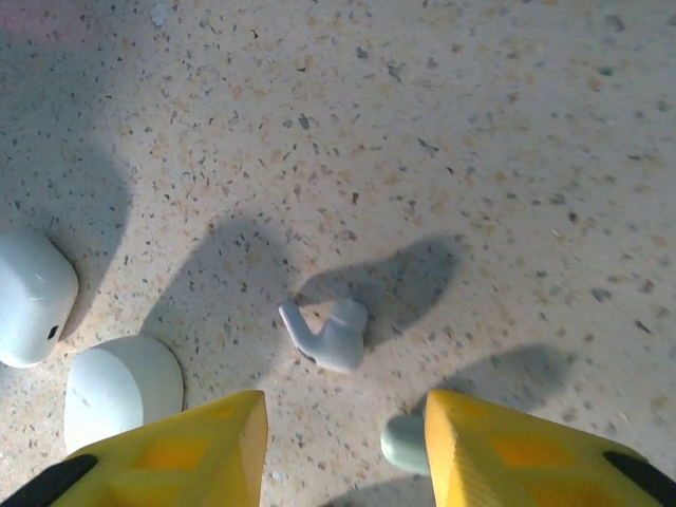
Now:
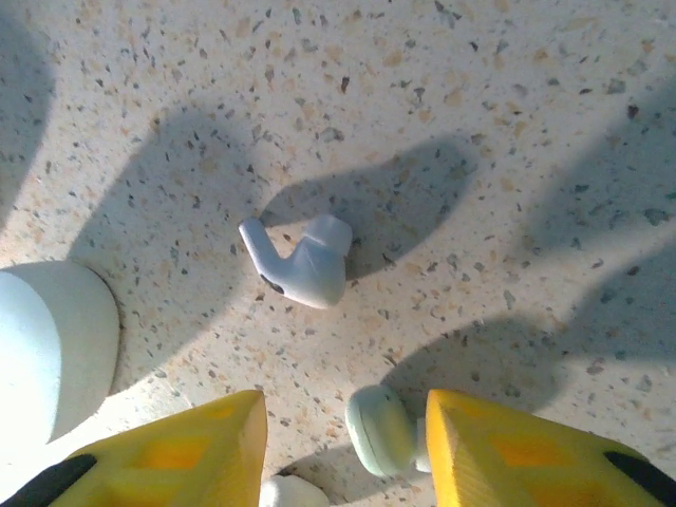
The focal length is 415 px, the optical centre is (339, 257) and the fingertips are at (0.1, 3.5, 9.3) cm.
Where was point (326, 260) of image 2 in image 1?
[348, 336]
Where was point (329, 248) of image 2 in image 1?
[349, 327]
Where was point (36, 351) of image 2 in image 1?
[124, 411]
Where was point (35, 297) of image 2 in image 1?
[123, 368]
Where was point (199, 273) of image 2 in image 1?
[247, 342]
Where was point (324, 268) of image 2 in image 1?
[346, 343]
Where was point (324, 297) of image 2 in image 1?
[348, 365]
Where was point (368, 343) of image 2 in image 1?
[385, 398]
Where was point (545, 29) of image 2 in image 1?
[501, 158]
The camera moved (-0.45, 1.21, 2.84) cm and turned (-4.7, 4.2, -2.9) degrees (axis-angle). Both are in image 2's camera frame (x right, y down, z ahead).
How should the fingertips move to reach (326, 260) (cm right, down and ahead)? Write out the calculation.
Same point in image 1: (348, 336)
Lens distortion: small
With the camera's turn undone = (348, 336) rotated by (4.7, -4.2, 2.9) degrees = (315, 301)
Parallax in y = 301 - 260 = 41 px
Pixels from centre = 301 - 257 = 44 px
Depth = (focal length * move down - pixels from centre * move ahead) / parallax = (415 * 1.21 - 44 * 2.84) / 41 = (502.15 - 124.96) / 41 = 377.19 / 41 = 9.2 cm
Right of the camera = (x - centre x) * depth / focal length = (326 - 339) * 9.2 / 415 = -0.3 cm
Down from the camera = (y - centre y) * depth / focal length = (260 - 257) * 9.2 / 415 = 0.1 cm
From the fingertips = (right, down, depth) - fingertips = (-0.3, 0.1, 9.2) - (0.1, 3.5, 9.3) = (-0.4, -3.4, -0.1) cm
Between the fingers? no
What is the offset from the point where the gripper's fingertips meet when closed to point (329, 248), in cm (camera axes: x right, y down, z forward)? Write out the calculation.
Same point in image 1: (349, 327)
Lens distortion: small
With the camera's turn undone = (349, 327) rotated by (4.7, -4.2, 2.9) degrees = (316, 292)
Parallax in y = 292 - 248 = 44 px
Pixels from centre = 292 - 257 = 35 px
Depth = (focal length * move down - pixels from centre * move ahead) / parallax = (415 * 1.21 - 35 * 2.84) / 44 = (502.15 - 99.4) / 44 = 402.75 / 44 = 9.2 cm
Right of the camera = (x - centre x) * depth / focal length = (329 - 339) * 9.2 / 415 = -0.2 cm
Down from the camera = (y - centre y) * depth / focal length = (248 - 257) * 9.2 / 415 = -0.2 cm
From the fingertips = (right, down, depth) - fingertips = (-0.2, -0.2, 9.2) - (0.1, 3.5, 9.3) = (-0.3, -3.7, -0.1) cm
Between the fingers? no
